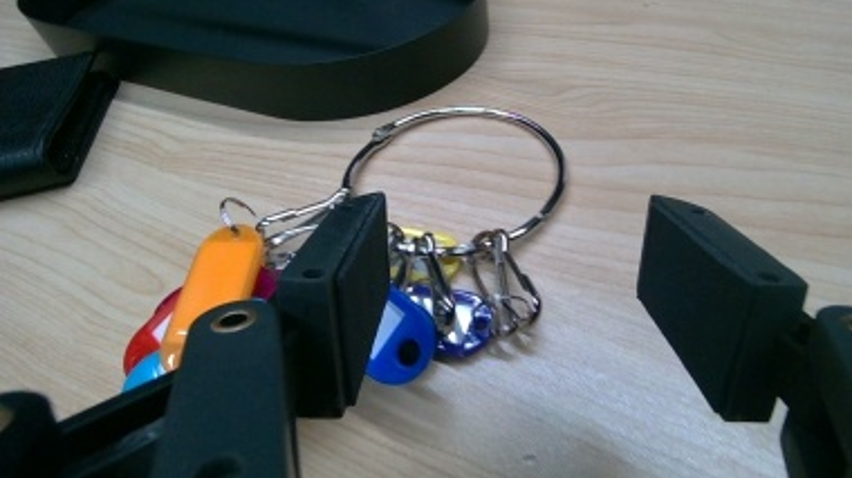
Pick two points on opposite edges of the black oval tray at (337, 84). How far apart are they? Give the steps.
Actual size ≈ 24.2 cm
Opposite edges: (39, 32), (487, 32)
Size in the image = 487 - 39 = 448 px
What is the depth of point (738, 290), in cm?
7.1
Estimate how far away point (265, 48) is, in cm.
27.8
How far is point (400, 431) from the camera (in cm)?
13.1
